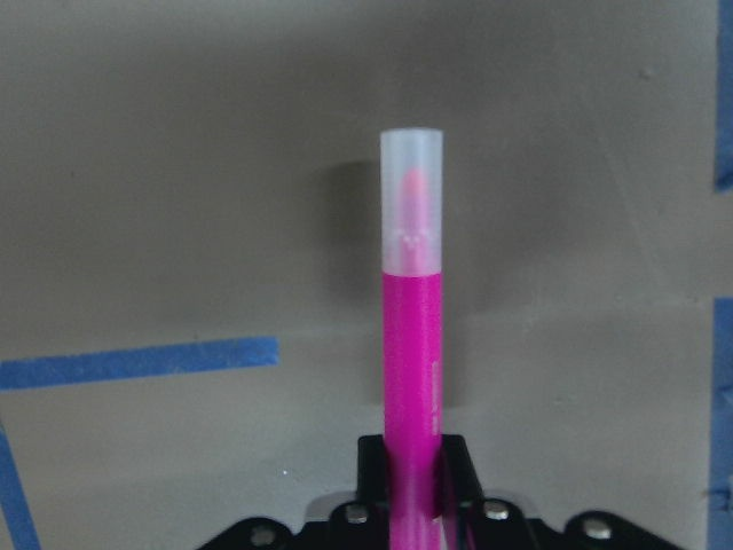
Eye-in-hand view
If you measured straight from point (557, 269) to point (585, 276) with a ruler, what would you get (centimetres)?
roughly 0.9 cm
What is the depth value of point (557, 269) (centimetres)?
roughly 15.8 cm
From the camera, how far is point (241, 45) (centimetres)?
roughly 14.8 cm
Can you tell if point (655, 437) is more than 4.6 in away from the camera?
yes
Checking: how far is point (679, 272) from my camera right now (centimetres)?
roughly 15.7 cm
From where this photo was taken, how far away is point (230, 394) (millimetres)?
roughly 172 mm
